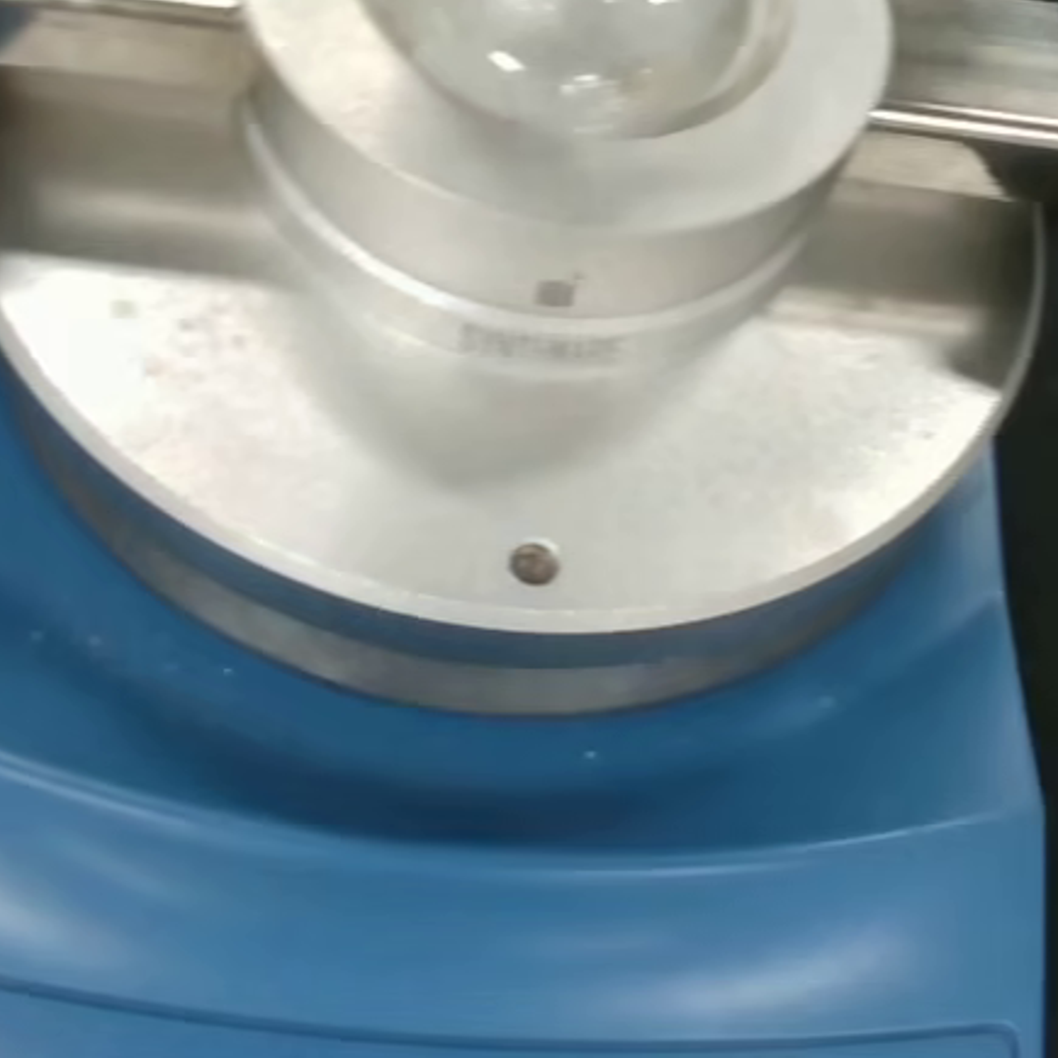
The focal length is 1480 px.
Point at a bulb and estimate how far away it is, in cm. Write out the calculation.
Location: (580, 13)
Edges: (378, 13), (784, 13)
Size in the image = 784 − 378 = 406 px
Actual size ≈ 4.7 cm
Depth = focal length × actual size / size in the image = 1480 × 4.7 / 406 = 17.1 cm
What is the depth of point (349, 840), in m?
0.177
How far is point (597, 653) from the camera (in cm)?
17.1
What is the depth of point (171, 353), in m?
0.169
